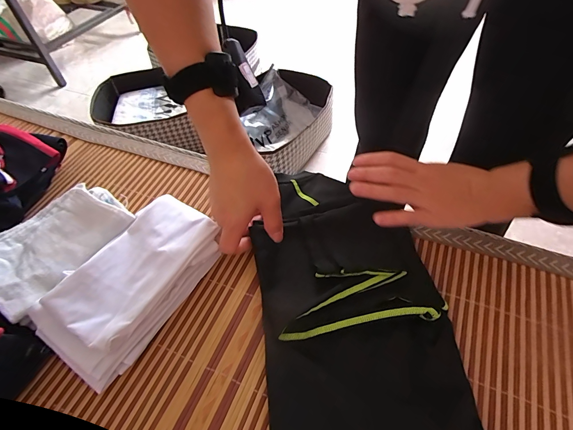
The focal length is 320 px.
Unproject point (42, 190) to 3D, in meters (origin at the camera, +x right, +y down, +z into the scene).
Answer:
(-0.331, -0.033, 0.432)

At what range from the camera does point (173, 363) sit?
0.297m

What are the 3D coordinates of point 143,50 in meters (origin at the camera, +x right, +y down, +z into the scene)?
(-0.823, -0.949, 1.834)

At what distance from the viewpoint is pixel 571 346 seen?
29.0 cm

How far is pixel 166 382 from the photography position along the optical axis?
0.942 ft

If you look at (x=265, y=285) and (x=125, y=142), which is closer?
(x=265, y=285)

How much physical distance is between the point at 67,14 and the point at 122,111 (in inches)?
52.17

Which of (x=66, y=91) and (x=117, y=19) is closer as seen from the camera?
(x=66, y=91)

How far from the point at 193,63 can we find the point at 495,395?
37.7 centimetres

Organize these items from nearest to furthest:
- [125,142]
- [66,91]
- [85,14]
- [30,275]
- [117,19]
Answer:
[30,275], [125,142], [66,91], [117,19], [85,14]

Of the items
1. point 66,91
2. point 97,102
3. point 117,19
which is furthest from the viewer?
point 117,19

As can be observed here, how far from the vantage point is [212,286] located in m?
0.345

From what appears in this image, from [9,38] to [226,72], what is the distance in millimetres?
2173

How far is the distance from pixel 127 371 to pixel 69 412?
0.053 metres

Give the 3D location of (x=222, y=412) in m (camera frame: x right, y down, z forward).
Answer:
(-0.054, 0.169, 0.271)

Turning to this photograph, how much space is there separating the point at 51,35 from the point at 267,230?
2163 millimetres

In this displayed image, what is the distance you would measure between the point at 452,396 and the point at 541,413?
7.5cm

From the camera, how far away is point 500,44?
15.93 inches

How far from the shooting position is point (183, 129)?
1080 millimetres

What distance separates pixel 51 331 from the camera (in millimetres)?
282

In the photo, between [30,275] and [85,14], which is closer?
[30,275]

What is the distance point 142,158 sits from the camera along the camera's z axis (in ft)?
1.515

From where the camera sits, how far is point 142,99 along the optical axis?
1214 millimetres
